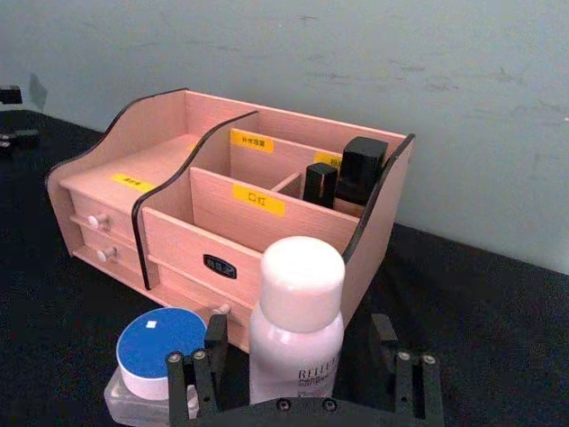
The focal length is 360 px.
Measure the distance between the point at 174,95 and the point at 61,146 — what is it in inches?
12.91

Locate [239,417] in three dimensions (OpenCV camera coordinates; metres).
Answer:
(-0.013, 0.058, 0.100)

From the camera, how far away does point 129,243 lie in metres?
0.311

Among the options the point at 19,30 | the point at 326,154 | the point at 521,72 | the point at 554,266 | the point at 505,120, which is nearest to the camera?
the point at 326,154

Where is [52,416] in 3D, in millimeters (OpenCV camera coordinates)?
(-151, 132, 227)

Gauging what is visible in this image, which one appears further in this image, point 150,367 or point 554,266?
point 554,266

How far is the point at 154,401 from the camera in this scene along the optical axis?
0.670ft

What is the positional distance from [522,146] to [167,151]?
37.9cm

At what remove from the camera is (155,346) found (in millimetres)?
212

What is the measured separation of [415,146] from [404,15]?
0.139m

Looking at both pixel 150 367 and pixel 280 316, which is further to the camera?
pixel 150 367

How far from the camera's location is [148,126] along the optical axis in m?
0.396

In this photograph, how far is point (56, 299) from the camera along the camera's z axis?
31.2 cm

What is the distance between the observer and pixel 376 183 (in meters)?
0.257

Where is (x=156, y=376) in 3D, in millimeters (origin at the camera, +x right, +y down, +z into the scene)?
(-72, 91, 196)

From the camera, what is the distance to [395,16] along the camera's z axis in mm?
366

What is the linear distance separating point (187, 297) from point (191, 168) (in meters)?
0.115

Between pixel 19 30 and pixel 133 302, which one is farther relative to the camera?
pixel 19 30

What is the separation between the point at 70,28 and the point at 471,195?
0.686 m

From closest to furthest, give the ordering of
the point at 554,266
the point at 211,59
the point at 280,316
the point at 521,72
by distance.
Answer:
1. the point at 280,316
2. the point at 521,72
3. the point at 554,266
4. the point at 211,59

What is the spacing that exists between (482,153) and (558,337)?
7.49 inches

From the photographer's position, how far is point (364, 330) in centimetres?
30.0

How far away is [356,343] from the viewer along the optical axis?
0.288 m
